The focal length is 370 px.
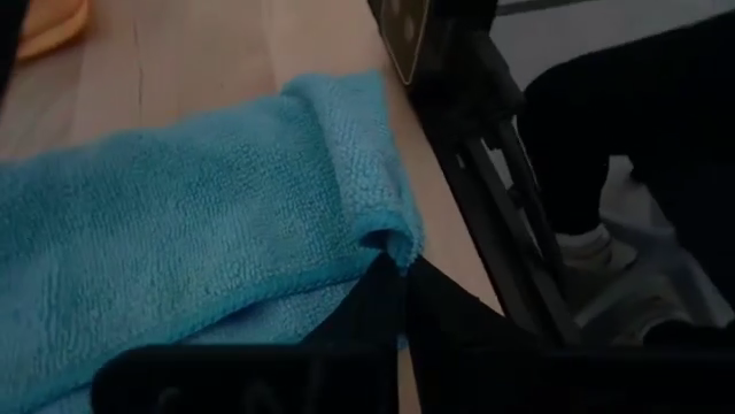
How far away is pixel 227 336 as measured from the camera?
11.4 cm

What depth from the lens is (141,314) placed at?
0.371 ft

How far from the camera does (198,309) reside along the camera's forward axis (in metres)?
0.113

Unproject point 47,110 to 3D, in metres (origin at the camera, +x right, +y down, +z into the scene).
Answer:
(-0.144, -0.044, 0.164)

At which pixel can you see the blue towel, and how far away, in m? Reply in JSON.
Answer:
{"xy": [196, 231], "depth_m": 0.125}

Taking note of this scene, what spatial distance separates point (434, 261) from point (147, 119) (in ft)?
0.451

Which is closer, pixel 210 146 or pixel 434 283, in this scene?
pixel 434 283

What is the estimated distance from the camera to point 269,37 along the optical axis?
19.0 centimetres

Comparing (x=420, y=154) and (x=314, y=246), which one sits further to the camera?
(x=420, y=154)

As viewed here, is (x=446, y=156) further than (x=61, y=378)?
Yes

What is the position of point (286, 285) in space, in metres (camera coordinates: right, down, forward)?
(-0.026, 0.023, 0.116)

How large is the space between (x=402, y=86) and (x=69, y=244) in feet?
0.470

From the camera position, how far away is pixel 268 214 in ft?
0.416

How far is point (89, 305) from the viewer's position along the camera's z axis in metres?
0.114

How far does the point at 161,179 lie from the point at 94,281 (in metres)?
0.039

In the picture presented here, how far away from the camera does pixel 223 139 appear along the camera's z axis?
0.136 m

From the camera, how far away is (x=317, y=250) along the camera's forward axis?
0.397ft

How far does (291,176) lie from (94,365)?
0.081m
